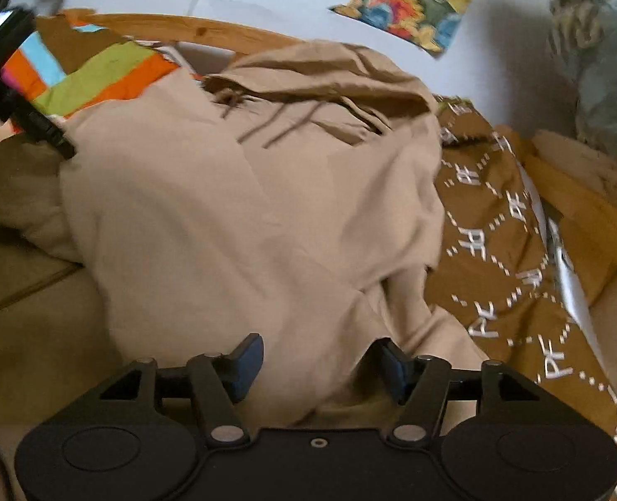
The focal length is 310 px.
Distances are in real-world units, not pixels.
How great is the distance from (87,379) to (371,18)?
678 millimetres

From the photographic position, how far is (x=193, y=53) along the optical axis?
0.504 metres

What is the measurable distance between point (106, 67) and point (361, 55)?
44.0cm

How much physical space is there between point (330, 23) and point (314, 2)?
2.42 inches

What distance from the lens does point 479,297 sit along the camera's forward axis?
21.4cm

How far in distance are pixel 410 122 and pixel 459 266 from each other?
0.685ft

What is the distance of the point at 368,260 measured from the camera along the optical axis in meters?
0.218

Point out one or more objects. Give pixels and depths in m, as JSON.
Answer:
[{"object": "brown patterned blanket", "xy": [502, 249], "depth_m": 0.260}]

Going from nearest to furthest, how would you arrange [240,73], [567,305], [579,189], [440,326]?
[440,326]
[567,305]
[579,189]
[240,73]

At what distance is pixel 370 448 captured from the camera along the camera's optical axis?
50 mm

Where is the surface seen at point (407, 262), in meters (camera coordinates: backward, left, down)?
(-0.198, -0.065, 0.008)

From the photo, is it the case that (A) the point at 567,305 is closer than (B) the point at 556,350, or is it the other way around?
(B) the point at 556,350

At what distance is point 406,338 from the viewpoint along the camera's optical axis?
160 millimetres

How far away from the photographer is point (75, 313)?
144 mm

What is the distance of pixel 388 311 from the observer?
180mm

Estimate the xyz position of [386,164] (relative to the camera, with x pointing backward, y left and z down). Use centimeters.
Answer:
(-30.2, -7.9, -8.8)

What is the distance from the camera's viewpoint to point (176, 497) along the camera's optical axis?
35 millimetres

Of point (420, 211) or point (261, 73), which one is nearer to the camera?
point (420, 211)
